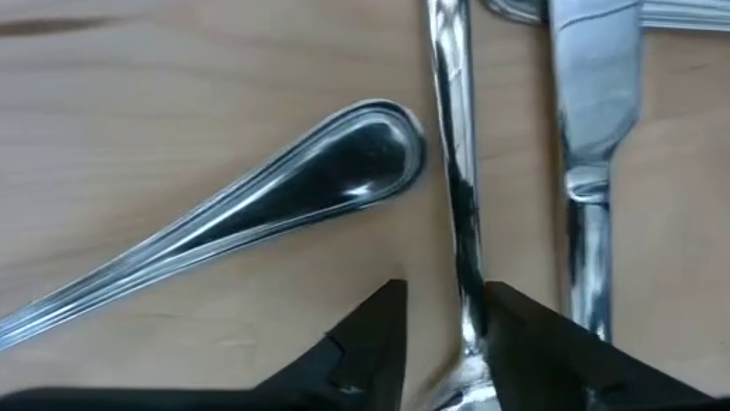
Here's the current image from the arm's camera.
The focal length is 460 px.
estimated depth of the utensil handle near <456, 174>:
9.2cm
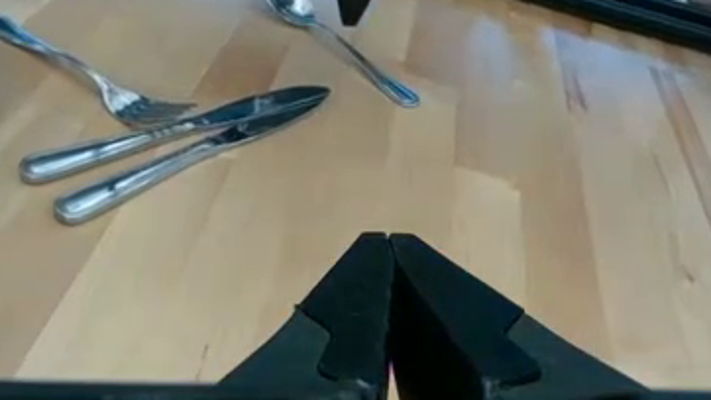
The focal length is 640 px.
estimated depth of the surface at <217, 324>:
31.4cm
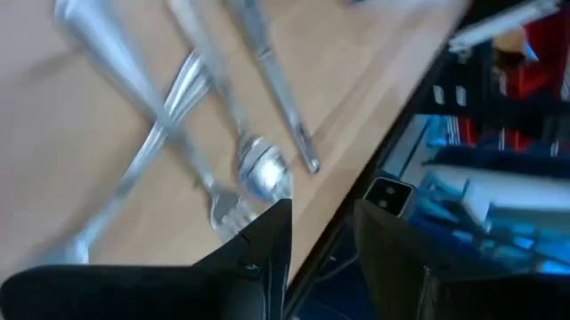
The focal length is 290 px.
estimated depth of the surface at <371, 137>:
32.0cm
